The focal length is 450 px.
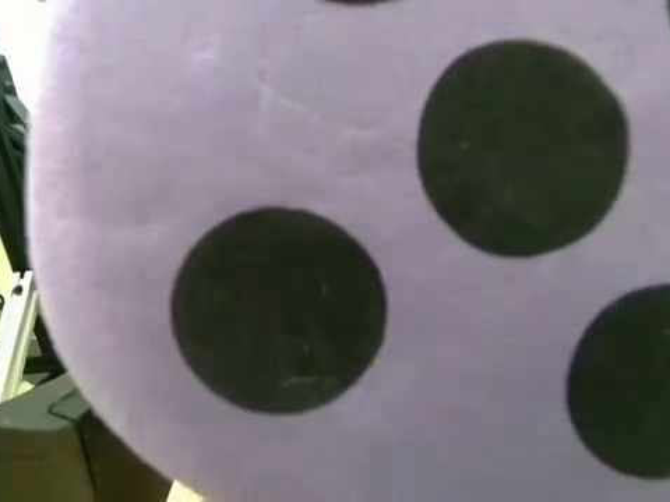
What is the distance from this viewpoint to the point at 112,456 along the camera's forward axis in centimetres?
6.6

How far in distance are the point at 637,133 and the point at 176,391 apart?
54 mm

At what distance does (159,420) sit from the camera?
5.3cm

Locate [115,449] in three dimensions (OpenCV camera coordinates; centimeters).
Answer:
(-3.3, 3.0, 6.6)

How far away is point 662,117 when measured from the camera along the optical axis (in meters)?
0.041

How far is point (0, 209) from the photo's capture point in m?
0.396

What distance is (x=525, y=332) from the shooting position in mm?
45

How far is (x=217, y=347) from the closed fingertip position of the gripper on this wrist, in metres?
0.061

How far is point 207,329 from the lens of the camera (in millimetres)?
53

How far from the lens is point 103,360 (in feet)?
0.170

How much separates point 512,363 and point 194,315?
35 millimetres

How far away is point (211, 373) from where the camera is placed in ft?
0.175

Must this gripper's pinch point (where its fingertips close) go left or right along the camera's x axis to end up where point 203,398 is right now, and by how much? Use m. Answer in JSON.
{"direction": "left", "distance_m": 0.024}

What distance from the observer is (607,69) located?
4.0 cm

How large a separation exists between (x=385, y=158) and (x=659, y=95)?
0.025 metres

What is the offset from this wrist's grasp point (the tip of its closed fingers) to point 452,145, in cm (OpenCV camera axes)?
(0.2, -2.8, -6.8)

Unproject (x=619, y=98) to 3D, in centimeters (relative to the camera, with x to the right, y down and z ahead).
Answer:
(2.5, -1.4, 4.1)

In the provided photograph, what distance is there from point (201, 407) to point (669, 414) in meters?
0.051

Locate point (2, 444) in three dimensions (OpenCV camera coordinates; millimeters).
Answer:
(-35, 20, 46)

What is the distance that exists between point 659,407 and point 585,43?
3.7 centimetres
